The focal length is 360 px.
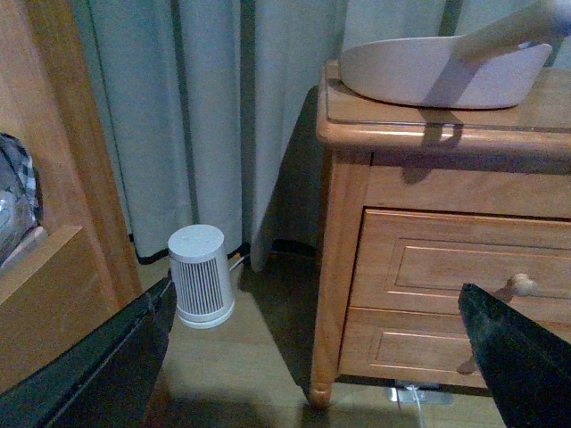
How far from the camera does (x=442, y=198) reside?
1.220 ft

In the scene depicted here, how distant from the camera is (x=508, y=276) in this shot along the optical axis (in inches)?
16.14

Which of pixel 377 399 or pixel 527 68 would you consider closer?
pixel 527 68

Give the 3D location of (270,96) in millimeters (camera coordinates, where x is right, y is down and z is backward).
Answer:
(-26, -223, -651)

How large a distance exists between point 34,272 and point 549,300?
1.782 ft

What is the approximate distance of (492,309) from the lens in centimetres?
8.6

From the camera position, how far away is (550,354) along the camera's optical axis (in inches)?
2.71

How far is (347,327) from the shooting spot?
48.9cm

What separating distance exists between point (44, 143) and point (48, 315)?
0.495 ft

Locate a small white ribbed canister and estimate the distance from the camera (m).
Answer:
(201, 277), 0.713 m

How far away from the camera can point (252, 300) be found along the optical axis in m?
0.833

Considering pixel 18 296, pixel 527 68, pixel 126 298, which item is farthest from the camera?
pixel 126 298

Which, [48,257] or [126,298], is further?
[126,298]

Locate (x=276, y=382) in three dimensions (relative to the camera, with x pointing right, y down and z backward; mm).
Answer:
(-17, 300, -647)

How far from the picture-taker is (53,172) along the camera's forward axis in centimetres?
32.9

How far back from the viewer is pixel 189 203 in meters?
0.890

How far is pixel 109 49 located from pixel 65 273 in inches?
19.33

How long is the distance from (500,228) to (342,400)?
1.325 feet
